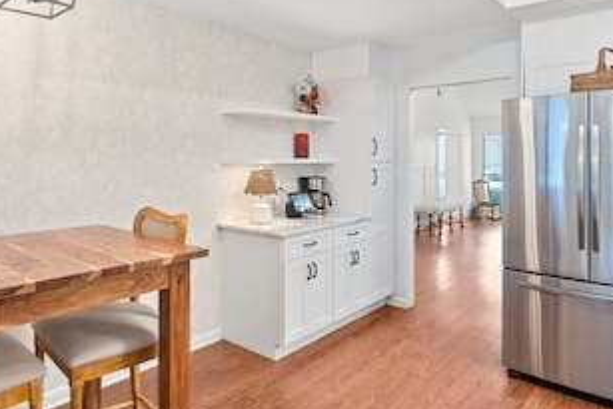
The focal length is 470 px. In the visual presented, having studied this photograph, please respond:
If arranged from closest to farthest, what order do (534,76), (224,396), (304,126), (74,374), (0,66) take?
(74,374) < (0,66) < (224,396) < (534,76) < (304,126)

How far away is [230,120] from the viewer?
3653mm

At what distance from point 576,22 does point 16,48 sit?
11.6 feet

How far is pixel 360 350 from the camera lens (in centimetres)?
365

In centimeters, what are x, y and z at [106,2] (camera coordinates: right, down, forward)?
(-125, -126, 271)

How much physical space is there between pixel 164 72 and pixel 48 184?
110 centimetres

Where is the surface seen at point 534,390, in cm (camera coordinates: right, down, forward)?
(134, 111, 319)

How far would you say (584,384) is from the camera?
3.06m

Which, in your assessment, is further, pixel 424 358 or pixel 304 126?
pixel 304 126

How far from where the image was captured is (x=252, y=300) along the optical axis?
3.49 m

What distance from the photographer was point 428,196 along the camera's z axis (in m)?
10.1

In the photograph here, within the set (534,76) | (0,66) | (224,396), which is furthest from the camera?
(534,76)

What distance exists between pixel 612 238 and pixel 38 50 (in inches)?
132

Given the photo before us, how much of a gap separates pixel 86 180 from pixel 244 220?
1.40 m

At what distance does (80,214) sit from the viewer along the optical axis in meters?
2.68

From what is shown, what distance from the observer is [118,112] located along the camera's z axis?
9.31ft

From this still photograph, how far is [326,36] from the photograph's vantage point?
3.93 metres

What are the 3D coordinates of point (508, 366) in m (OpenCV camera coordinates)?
(1.25, 1.02, 3.33)

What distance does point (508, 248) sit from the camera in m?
3.28

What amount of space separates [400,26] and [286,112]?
110cm

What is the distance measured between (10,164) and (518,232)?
303 centimetres

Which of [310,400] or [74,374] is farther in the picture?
[310,400]

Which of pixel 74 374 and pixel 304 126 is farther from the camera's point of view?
pixel 304 126
